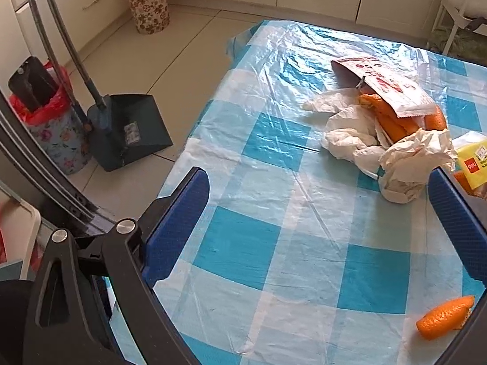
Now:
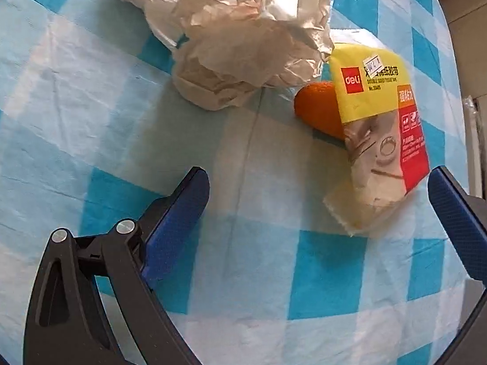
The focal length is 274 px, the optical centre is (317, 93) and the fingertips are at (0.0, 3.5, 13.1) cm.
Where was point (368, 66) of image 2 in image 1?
[479, 154]
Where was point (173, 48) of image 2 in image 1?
[376, 177]
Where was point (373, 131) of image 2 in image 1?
out of view
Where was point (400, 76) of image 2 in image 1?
out of view
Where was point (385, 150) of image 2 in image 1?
out of view
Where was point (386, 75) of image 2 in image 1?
out of view
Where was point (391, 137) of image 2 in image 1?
out of view
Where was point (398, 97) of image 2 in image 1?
out of view
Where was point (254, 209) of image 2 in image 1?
[436, 249]
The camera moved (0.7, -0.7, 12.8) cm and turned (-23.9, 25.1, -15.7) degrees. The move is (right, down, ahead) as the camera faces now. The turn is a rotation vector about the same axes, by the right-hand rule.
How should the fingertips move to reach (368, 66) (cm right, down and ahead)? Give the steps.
Match in image 1: (479, 154)
Lens distortion: too large to triangulate
Depth: about 16.6 cm
Right of the camera = (x - centre x) * depth / focal length = (368 - 317) * 16.6 / 274 = 3.1 cm
Down from the camera = (y - centre y) * depth / focal length = (66 - 93) * 16.6 / 274 = -1.6 cm
Offset = (right, down, depth) - fingertips = (3.1, -1.6, 16.6) - (0.0, 3.5, 13.1) = (3.1, -5.1, 3.5) cm
Between the fingers? no
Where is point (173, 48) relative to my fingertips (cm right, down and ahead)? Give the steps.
Match in image 1: (376, 177)
Lens distortion: too large to triangulate
Depth: about 11.8 cm
Right of the camera: about -7.0 cm
Down from the camera: about -2.2 cm
Offset = (right, down, depth) - fingertips = (-7.0, -2.2, 11.8) - (0.0, 3.5, 13.1) = (-7.0, -5.7, -1.3) cm
Between the fingers? no
